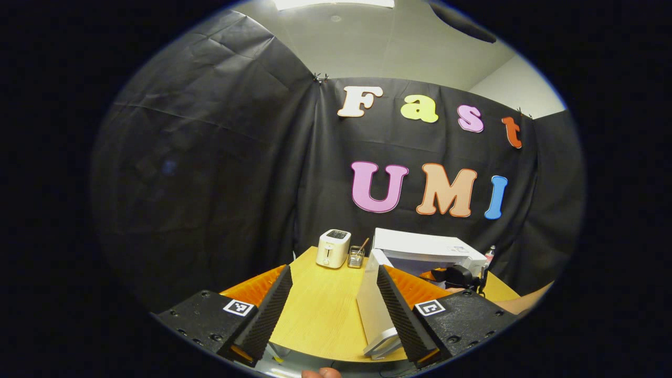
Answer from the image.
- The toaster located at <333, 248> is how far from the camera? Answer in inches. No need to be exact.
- 27 in
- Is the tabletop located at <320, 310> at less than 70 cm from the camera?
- yes
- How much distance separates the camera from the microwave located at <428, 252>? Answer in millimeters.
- 439 mm
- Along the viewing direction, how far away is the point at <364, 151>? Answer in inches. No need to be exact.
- 37 in
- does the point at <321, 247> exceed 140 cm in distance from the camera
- no
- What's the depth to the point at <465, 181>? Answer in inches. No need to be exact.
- 29 in
